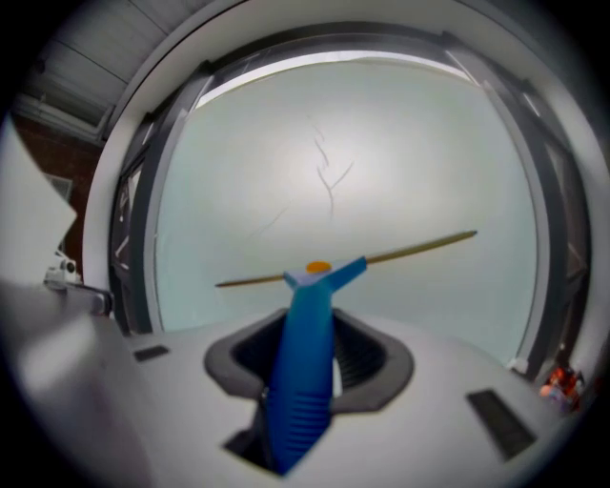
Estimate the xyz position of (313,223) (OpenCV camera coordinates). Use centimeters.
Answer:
(1.2, -4.0, 32.7)

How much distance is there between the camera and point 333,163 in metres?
0.33

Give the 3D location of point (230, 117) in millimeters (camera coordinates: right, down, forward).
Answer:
(-313, -496, 428)

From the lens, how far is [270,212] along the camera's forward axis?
0.35 metres

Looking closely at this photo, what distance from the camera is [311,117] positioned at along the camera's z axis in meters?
0.35

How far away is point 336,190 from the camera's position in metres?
0.32

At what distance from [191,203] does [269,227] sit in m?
0.36

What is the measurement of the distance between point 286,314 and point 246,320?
0.35 metres

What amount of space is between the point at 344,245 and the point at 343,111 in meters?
0.39

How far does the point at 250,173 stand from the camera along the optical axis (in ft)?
1.24

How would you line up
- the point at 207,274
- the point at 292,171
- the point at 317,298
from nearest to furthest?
the point at 317,298 < the point at 292,171 < the point at 207,274

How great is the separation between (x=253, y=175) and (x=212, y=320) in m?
0.48

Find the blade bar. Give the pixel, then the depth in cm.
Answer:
(401, 251), 27.9 cm

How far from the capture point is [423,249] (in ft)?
0.88

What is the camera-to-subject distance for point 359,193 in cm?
30.7

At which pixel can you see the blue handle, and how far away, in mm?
(303, 362), 64 mm

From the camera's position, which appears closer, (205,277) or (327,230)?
(327,230)

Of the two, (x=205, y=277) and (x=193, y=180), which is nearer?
(x=205, y=277)

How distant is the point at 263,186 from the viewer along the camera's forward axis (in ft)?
1.20
